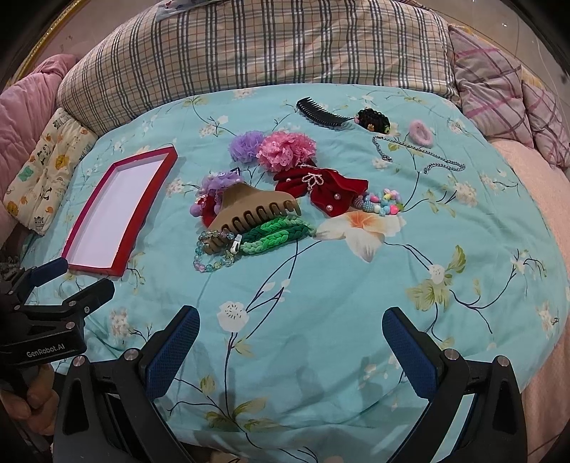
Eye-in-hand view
1. Of the spot at pixel 389,321 and the spot at pixel 419,116, which lies nearer to the camera?
Going with the spot at pixel 389,321.
2. Of the spot at pixel 214,247 and the spot at pixel 171,334, which lies nearer to the camera?
Going with the spot at pixel 171,334.
3. Of the spot at pixel 217,220 and the spot at pixel 320,312, which lies nearer to the camera?
Going with the spot at pixel 320,312.
4. 0.3 metres: is the spot at pixel 157,111 farther than that from the camera? (Y/N)
Y
